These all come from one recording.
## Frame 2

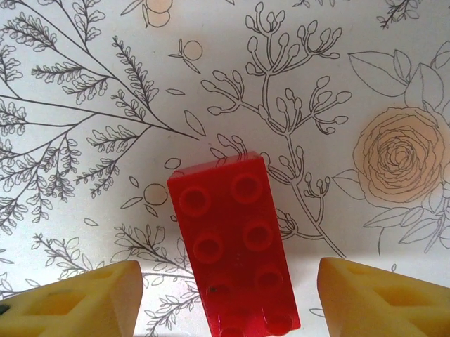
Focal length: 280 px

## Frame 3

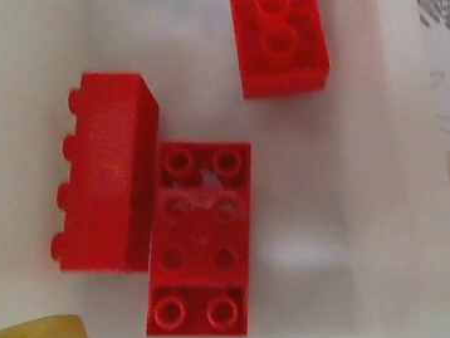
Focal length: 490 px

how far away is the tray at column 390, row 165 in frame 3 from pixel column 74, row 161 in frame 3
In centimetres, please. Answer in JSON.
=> {"estimate_cm": 9.6}
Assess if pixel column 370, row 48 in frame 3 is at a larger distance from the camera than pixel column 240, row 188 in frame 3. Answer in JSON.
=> {"estimate": false}
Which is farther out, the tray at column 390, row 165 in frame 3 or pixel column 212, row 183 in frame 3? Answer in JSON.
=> {"estimate": "pixel column 212, row 183 in frame 3"}
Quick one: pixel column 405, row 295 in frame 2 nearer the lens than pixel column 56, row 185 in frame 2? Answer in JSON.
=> {"estimate": true}
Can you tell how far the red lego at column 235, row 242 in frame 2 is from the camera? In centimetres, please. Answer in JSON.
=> {"estimate_cm": 8.8}
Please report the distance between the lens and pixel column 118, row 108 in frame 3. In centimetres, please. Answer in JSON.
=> {"estimate_cm": 16.2}
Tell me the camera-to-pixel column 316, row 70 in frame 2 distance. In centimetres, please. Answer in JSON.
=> {"estimate_cm": 10.0}
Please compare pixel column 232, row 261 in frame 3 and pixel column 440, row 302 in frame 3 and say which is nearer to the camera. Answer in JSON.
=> {"estimate": "pixel column 440, row 302 in frame 3"}
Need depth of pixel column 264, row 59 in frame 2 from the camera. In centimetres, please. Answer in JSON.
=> {"estimate_cm": 9.9}
